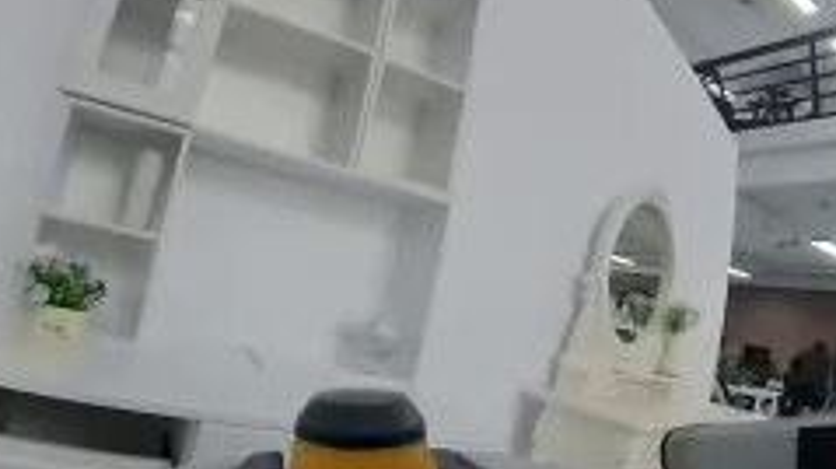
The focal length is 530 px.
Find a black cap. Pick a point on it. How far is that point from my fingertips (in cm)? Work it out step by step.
Where the fingertips would meet: at (390, 441), depth ~ 11.0 cm
Black cap: at (344, 418), depth ~ 9.5 cm
Ahead = object depth - fingertip depth = 9.5 - 11.0 = -1.5 cm
Right of the fingertips ~ -1.0 cm
Down from the fingertips ~ -1.2 cm
Straight-line distance = sqrt(ahead**2 + right**2 + down**2) = sqrt((-1.5)**2 + (-1.0)**2 + (-1.2)**2) = 2.2 cm
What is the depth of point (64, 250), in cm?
118.7
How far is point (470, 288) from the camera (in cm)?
166.0
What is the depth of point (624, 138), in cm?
201.3
